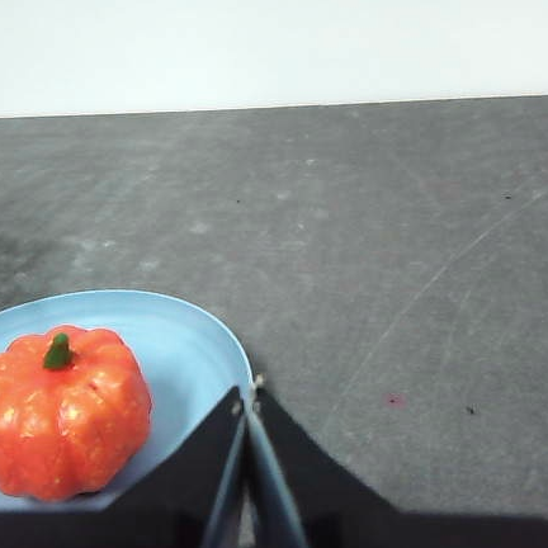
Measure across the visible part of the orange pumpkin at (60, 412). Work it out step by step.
True size: about 7.4 cm
Edge pixels: (40, 335), (81, 491)
Size in the image = sqrt((81 - 40)^2 + (491 - 335)^2) = 161 px
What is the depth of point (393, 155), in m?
0.56
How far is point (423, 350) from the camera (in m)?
0.32
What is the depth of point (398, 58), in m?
0.69
